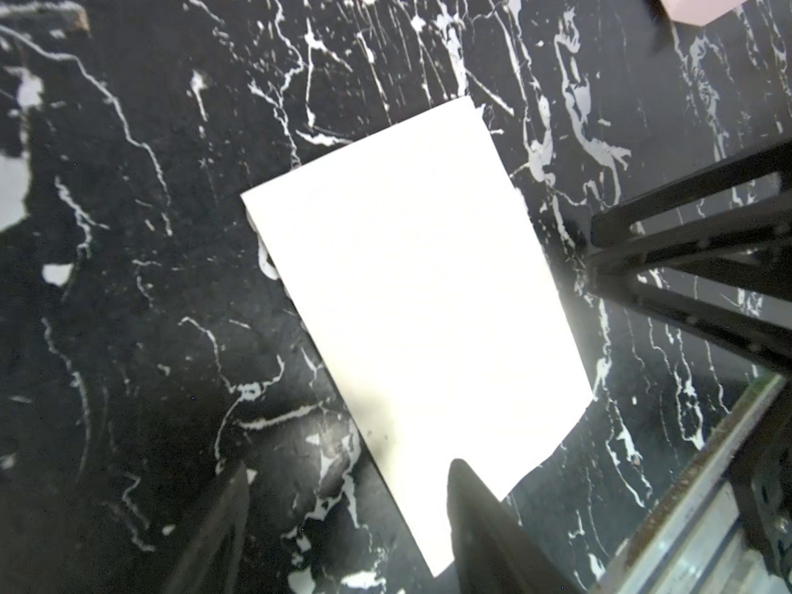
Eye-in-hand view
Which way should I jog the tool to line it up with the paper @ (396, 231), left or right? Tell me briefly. To line up with the paper @ (396, 231), the gripper must shift right.
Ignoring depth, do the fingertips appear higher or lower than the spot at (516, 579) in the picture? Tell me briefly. The fingertips are higher in the picture.
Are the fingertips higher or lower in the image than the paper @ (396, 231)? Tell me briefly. The fingertips are lower in the image.
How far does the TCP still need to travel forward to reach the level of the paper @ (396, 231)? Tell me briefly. Looking down the gripper's axis, the fingertips are behind the paper @ (396, 231) by 5.7 cm.
